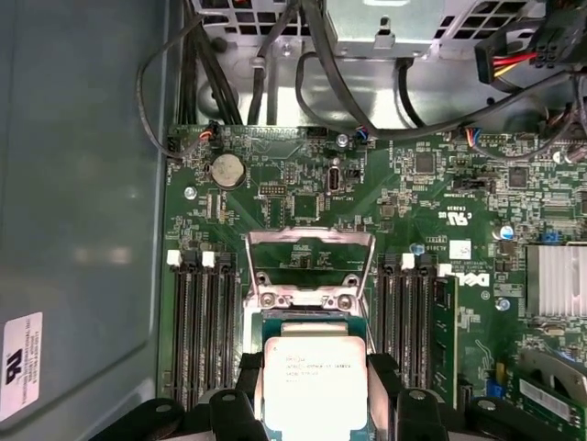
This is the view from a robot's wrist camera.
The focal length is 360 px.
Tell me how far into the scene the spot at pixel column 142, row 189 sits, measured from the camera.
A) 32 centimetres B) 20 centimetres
B)
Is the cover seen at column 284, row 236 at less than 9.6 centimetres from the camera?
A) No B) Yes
A)
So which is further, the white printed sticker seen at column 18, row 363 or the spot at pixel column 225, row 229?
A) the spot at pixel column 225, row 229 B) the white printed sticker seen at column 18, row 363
A)
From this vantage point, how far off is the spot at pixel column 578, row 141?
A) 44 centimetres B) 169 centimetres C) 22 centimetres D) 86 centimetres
C)
